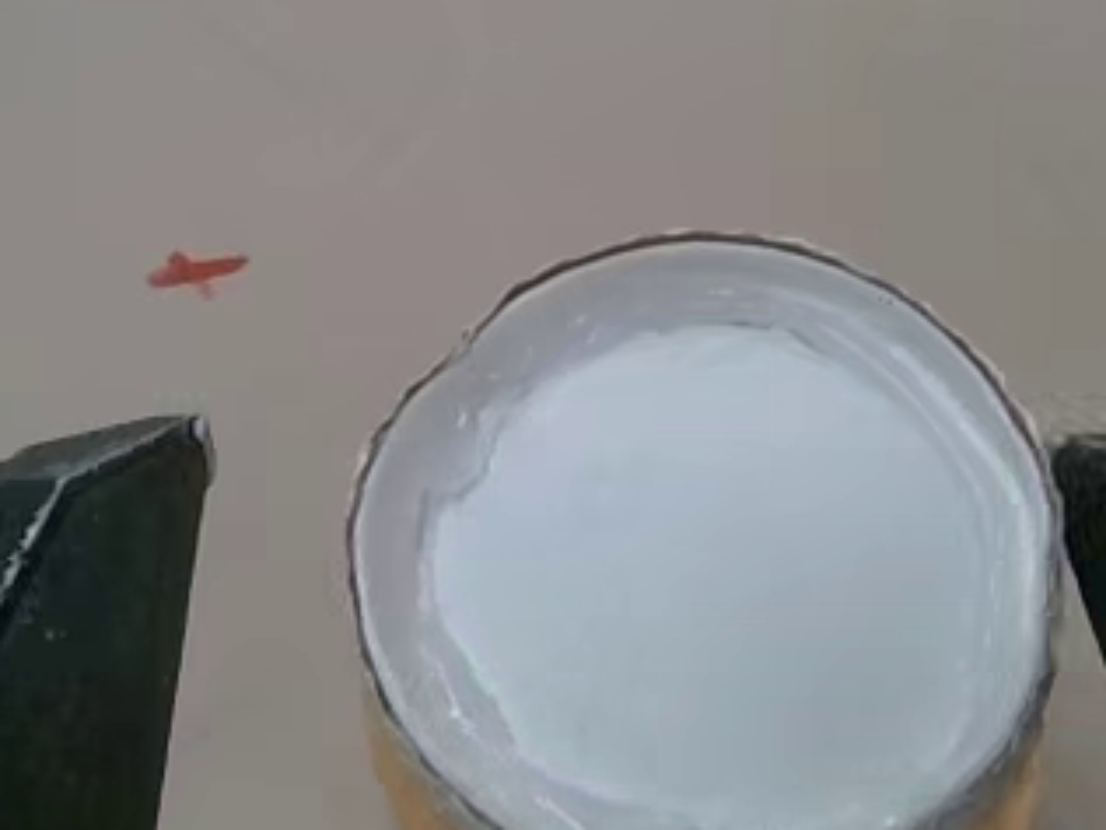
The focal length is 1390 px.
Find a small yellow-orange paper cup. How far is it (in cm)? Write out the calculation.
Pixel: (705, 541)
Endpoints: (363, 643), (1049, 653)
Size in pixels = sqrt((1049 - 363)^2 + (653 - 643)^2) = 686 px
Actual size: about 4.3 cm
Distance from the camera = focal length * actual size / size in pixels = 1390 * 4.3 / 686 = 8.7 cm
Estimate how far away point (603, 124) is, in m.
0.22
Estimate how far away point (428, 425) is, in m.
0.10
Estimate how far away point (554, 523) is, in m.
0.09
